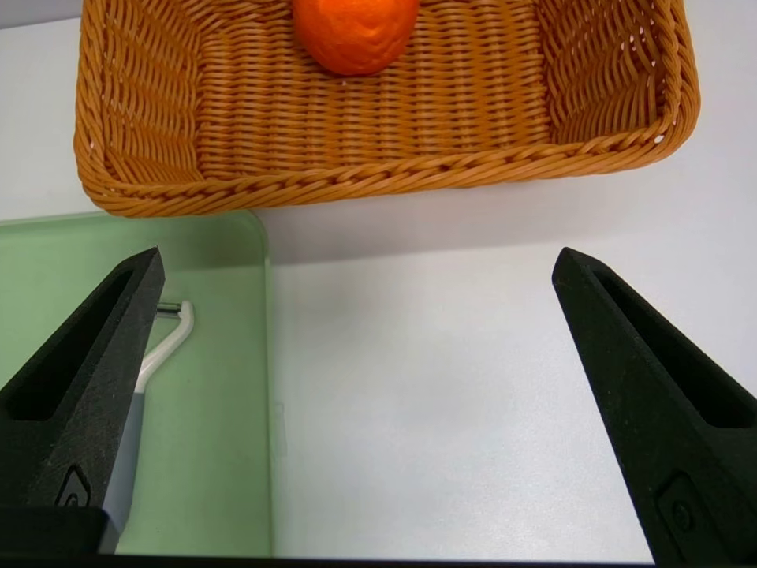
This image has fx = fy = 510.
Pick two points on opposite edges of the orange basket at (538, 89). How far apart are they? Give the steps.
True span ≈ 29.4 cm
Edges: (76, 108), (699, 108)
Span in the image = 699 − 76 = 623 px
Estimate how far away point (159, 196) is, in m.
0.249
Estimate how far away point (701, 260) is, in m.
0.293
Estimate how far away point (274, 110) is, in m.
0.335
